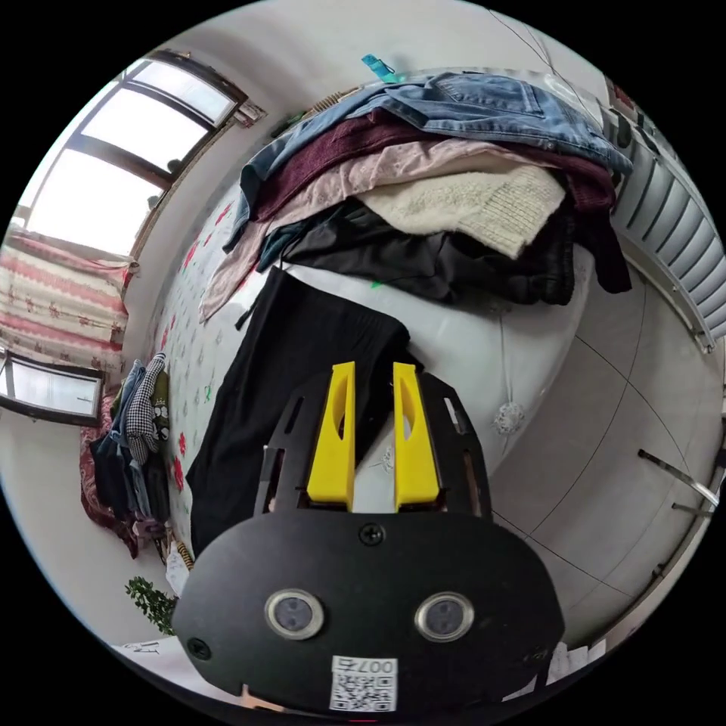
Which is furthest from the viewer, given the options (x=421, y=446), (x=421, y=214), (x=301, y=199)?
(x=301, y=199)

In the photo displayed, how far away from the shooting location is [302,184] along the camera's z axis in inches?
9.71

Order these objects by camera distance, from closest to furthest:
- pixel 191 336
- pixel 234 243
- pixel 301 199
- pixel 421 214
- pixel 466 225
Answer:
1. pixel 466 225
2. pixel 421 214
3. pixel 301 199
4. pixel 234 243
5. pixel 191 336

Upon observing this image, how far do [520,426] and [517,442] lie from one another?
1.5 centimetres

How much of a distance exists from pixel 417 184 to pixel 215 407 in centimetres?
46.4

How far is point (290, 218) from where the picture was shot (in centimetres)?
29.8

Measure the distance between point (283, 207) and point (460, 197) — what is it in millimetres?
299

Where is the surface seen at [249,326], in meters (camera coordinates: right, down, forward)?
(-0.184, -0.071, 0.312)

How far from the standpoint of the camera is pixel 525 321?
0.149m

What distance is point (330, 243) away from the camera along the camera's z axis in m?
0.243

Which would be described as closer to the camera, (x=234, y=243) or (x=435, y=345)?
(x=435, y=345)

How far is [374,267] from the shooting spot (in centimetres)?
21.5

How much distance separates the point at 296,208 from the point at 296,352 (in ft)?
0.818

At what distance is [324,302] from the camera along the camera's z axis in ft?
0.846

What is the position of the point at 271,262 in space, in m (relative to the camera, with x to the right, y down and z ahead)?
(-0.173, -0.202, 0.350)

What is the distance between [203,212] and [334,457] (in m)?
1.722

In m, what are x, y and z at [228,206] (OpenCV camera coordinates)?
(-0.632, -0.767, 0.695)

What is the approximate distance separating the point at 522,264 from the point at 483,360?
0.085 meters

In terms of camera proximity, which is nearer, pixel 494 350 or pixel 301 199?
pixel 494 350

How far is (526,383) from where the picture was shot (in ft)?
0.476

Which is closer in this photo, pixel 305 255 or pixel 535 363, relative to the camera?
pixel 535 363

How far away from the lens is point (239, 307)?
0.377 metres

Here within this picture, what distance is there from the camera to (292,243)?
0.306m
